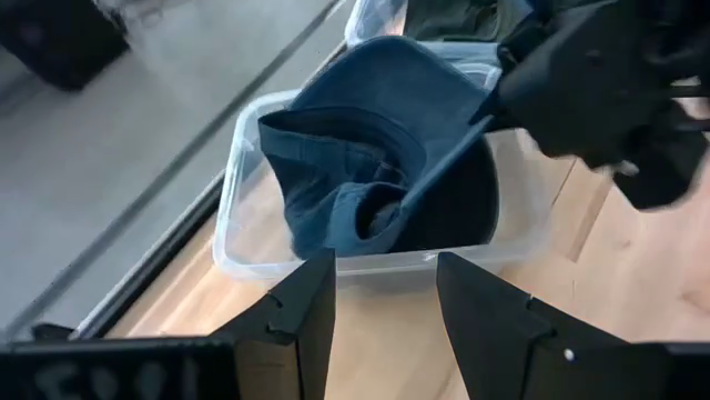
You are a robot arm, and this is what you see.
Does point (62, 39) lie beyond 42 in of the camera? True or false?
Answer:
True
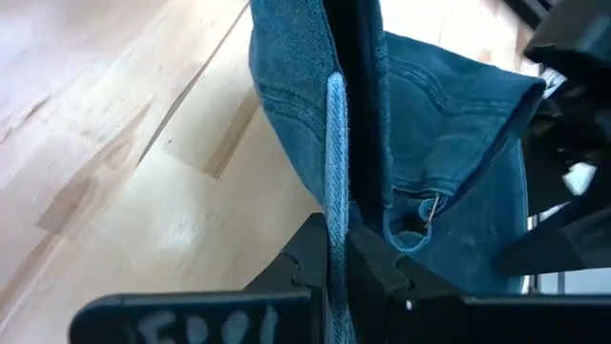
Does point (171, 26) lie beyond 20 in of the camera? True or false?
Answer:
False
